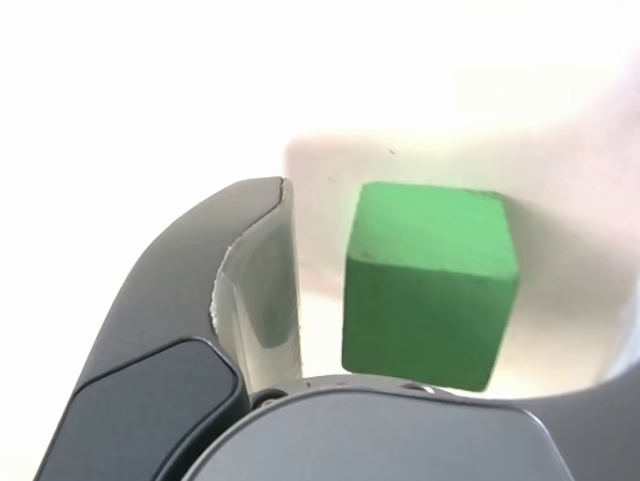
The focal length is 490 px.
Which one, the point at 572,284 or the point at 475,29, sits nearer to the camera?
the point at 475,29

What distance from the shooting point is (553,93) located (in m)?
0.126

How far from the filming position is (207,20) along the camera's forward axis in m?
0.130

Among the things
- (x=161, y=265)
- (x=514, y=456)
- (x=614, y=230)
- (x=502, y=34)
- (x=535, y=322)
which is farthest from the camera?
(x=535, y=322)

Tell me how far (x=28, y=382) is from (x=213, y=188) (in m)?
0.179

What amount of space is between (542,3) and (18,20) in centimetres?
14.5

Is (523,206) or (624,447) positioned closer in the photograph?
(624,447)

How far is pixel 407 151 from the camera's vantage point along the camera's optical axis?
0.141m

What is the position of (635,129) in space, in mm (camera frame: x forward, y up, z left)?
(127, 28, -80)

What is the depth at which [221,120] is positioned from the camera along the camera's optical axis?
0.146m

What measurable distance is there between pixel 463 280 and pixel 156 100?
10.3 cm

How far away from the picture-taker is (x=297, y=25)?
127 mm

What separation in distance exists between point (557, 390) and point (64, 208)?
19.5 centimetres

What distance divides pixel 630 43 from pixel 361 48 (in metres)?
0.063

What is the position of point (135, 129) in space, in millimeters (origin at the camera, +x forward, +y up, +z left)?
(153, 36, 60)

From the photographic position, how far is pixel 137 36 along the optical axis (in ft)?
0.444

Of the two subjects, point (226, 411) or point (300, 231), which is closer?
point (226, 411)

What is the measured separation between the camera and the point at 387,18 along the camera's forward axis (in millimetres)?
122

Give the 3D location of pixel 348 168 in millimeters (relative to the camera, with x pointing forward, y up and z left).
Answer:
(147, 22, -9)

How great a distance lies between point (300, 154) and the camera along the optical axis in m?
0.148

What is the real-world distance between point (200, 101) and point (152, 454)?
0.360 ft

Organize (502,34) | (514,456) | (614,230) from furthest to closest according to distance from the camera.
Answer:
(614,230), (502,34), (514,456)

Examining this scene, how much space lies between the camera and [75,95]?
15.0cm
